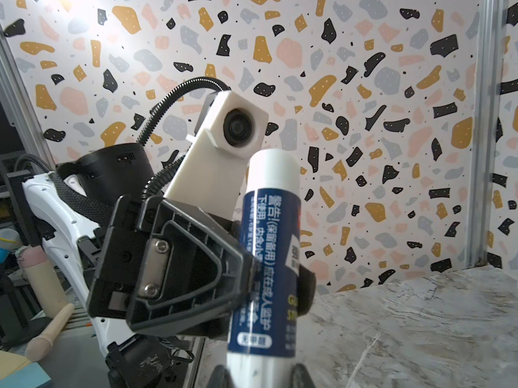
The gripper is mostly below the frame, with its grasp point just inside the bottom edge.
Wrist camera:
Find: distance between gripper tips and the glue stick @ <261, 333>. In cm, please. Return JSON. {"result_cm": 1.8}
